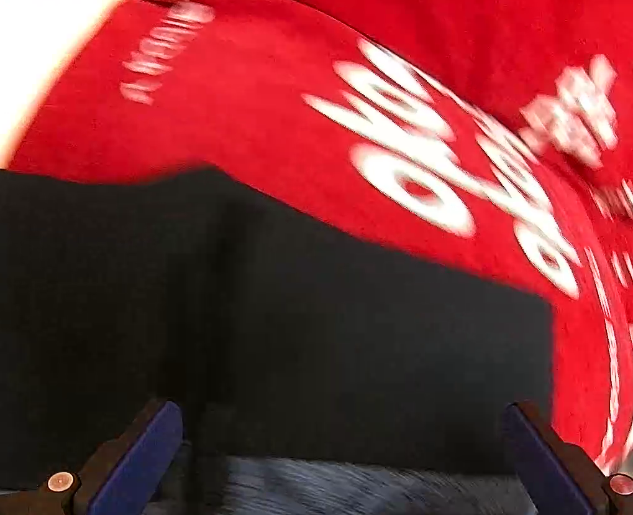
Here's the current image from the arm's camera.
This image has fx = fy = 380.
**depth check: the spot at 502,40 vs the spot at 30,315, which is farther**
The spot at 502,40.

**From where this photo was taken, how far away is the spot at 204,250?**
About 18.3 centimeters.

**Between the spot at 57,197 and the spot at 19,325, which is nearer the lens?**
The spot at 19,325, I think.

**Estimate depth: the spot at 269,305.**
The depth is 18.5 centimeters.

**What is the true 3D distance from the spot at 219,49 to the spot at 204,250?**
That's roughly 23.6 centimeters.

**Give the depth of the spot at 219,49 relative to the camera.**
That's 31.5 centimeters.

